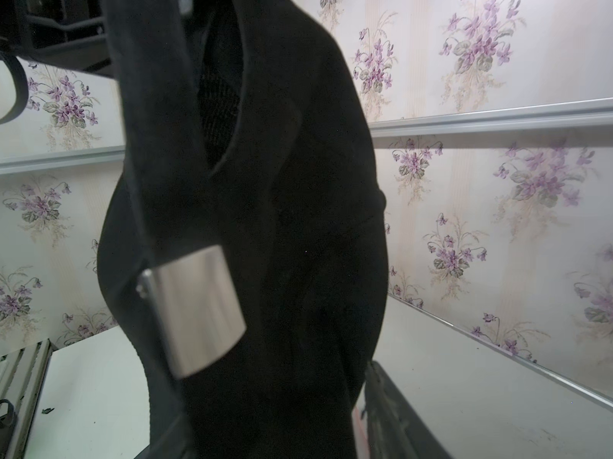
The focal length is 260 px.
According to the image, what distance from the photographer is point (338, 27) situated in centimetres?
63.6

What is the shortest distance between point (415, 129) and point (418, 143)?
5.8 centimetres

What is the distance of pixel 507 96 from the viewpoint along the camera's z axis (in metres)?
0.436

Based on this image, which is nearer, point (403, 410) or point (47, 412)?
point (403, 410)

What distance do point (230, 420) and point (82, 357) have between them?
2.311 ft

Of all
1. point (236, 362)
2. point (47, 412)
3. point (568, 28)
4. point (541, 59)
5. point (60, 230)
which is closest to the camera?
point (236, 362)

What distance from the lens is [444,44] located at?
1.583 ft

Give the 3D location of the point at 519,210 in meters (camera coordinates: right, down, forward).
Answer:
(0.367, -0.030, 0.465)

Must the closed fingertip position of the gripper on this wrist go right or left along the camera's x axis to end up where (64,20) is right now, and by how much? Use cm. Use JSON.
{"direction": "left", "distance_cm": 10.8}

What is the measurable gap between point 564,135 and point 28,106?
97.4 centimetres

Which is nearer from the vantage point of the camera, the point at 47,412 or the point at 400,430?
the point at 400,430

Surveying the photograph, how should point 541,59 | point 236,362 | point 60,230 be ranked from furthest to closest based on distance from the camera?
1. point 60,230
2. point 541,59
3. point 236,362

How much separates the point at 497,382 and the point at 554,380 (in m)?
0.098

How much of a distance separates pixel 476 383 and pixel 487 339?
13.9 centimetres

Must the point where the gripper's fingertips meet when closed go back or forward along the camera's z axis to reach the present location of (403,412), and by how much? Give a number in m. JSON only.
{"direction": "back", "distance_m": 0.024}

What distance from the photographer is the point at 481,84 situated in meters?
0.458

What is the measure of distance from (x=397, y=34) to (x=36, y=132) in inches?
31.00

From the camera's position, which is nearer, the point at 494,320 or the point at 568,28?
the point at 568,28

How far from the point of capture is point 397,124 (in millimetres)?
534

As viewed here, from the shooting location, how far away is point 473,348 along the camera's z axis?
1.667 feet

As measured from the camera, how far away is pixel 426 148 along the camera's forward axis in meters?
0.557

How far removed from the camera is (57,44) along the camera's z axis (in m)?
0.111

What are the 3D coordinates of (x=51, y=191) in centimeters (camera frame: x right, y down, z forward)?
(-57.8, -8.1, 55.0)

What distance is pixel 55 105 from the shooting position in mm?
528

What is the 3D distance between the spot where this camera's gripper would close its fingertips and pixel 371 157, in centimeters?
8.7

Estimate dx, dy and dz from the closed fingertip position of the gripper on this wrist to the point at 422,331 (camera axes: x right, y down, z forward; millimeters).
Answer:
(245, 148, 457)

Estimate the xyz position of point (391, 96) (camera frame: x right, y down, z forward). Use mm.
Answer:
(188, -277, 583)
